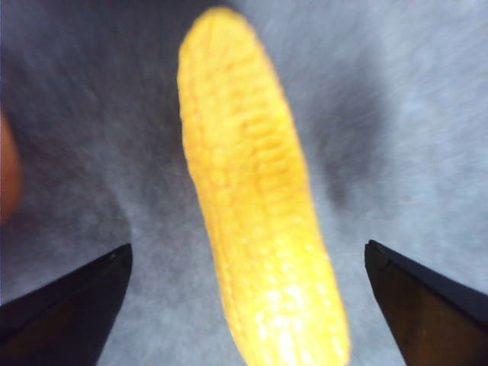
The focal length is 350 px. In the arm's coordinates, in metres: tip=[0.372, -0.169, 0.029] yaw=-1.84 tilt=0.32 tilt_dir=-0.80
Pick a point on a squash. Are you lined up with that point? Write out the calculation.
Squash: pixel (255, 206)
Spot straight below the gripper: (249, 253)
Offset right in the image ≈ -0.002 m
Offset up in the image ≈ 0.021 m
Image right, in the arm's axes = (cos(yaw), sin(yaw)) = (cos(-1.84), sin(-1.84)) = (-0.266, -0.964)
Image up, in the arm's axes = (-sin(yaw), cos(yaw)) = (0.964, -0.266)
Move = offset right × image right + offset up × image up = -0.002 × (-0.266, -0.964) + 0.021 × (0.964, -0.266) = (0.021, -0.004) m
New position = tip + move = (0.372, -0.169) + (0.021, -0.004) = (0.393, -0.173) m
Length of the move = √(0.021² + (-0.004)²) = 0.021 m
Lined up (within 0.02 m)? 0.021 ≥ 0.02, so no
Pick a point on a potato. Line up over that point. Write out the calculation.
Potato: pixel (6, 167)
Spot straight below the gripper: (249, 253)
Offset right in the image ≈ -0.074 m
Offset up in the image ≈ 0.035 m
Image right, in the arm's axes = (cos(yaw), sin(yaw)) = (cos(-1.84), sin(-1.84)) = (-0.266, -0.964)
Image up, in the arm's axes = (-sin(yaw), cos(yaw)) = (0.964, -0.266)
Move = offset right × image right + offset up × image up = -0.074 × (-0.266, -0.964) + 0.035 × (0.964, -0.266) = (0.053, 0.062) m
New position = tip + move = (0.372, -0.169) + (0.053, 0.062) = (0.425, -0.107) m
Length of the move = √(0.053² + 0.062²) = 0.082 m
Lined up to begin with (within 0.02 m)? 0.082 ≥ 0.02, so no
